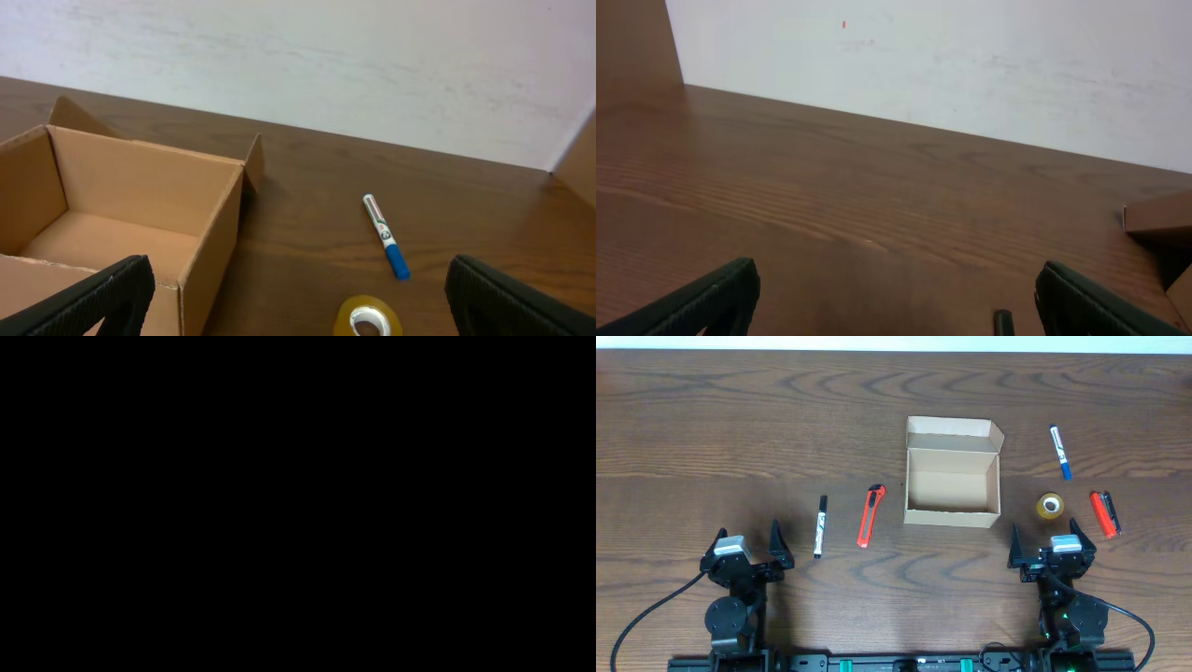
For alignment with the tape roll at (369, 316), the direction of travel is right.
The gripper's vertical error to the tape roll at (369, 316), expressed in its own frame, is 16 centimetres down.
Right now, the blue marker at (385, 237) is 28 centimetres from the gripper tips.
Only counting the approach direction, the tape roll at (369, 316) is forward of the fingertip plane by 11 centimetres.
